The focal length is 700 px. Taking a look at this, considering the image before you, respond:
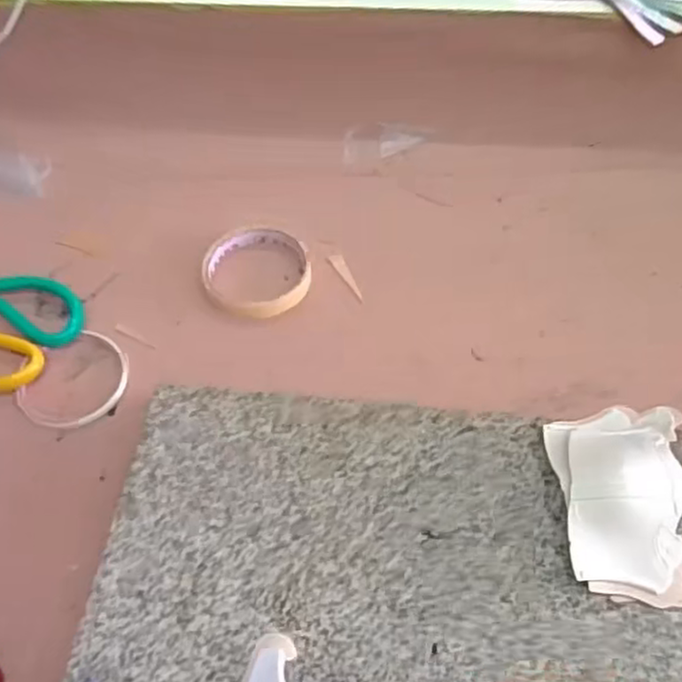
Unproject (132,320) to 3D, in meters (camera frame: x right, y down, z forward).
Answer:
(-0.162, -0.009, 0.567)

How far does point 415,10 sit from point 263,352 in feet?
1.119

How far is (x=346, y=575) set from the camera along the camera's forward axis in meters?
0.401

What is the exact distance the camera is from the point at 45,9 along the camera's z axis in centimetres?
67.1

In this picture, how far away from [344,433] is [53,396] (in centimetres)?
22.3

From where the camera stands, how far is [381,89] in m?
0.690

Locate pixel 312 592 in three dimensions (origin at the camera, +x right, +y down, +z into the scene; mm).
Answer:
(-17, 152, 396)

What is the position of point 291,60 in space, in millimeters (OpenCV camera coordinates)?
(-43, -242, 693)

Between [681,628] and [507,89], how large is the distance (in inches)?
19.00

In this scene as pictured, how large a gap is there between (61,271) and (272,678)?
16.93 inches

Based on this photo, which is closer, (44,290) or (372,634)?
(372,634)

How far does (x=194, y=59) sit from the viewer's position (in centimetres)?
69.2

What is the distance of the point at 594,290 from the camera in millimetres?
548

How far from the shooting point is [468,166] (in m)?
0.670

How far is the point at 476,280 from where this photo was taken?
1.835 ft

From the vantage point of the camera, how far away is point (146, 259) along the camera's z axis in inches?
23.99

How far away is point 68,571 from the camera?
0.433 meters

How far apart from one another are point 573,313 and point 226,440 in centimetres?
27.3

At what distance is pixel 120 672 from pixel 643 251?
49.9 centimetres
